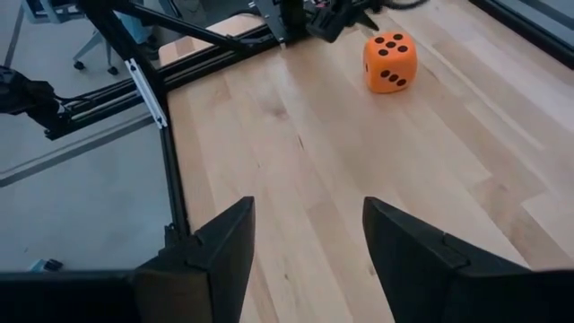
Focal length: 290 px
Depth check: is the spot at pixel <21, 194> in front of the spot at pixel <150, 294> from the camera's point of view?

No.

From the spot at pixel <150, 294>, how far is the spot at pixel <312, 190>?

451 mm.

Compared with the spot at pixel <43, 148>, is the spot at pixel <520, 21> closer to the camera?

Yes.

Judging from the image, how far is the spot at pixel <509, 142> from the spot at pixel <520, 21>?

282 mm.

From where this photo was taken, how far away is the spot at pixel <509, 142>?

458 mm.

